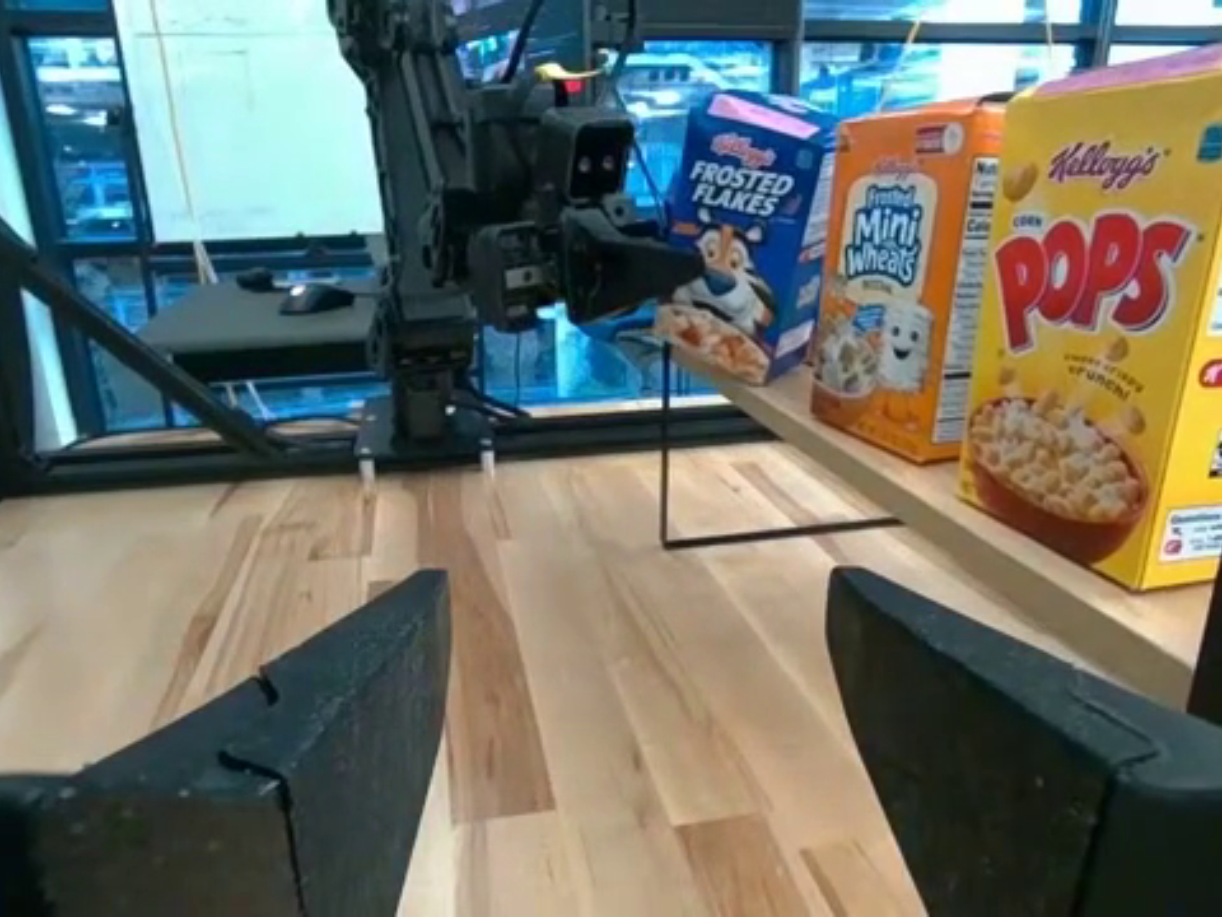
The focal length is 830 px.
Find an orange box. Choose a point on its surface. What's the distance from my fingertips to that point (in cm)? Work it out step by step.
Where the fingertips would meet: pixel (651, 601), depth ≈ 10.9 cm
Orange box: pixel (915, 179), depth ≈ 28.6 cm
Forward = object depth - fingertip depth = 28.6 - 10.9 = 17.7 cm
Right of the fingertips ≈ 10.9 cm
Down from the fingertips ≈ -11.6 cm
Total distance = √(forward² + right² + down²) = √(17.7² + 10.9² + (-11.6)²) = 23.8 cm
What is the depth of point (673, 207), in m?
0.415
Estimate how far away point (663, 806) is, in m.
0.347
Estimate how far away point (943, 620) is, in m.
0.086
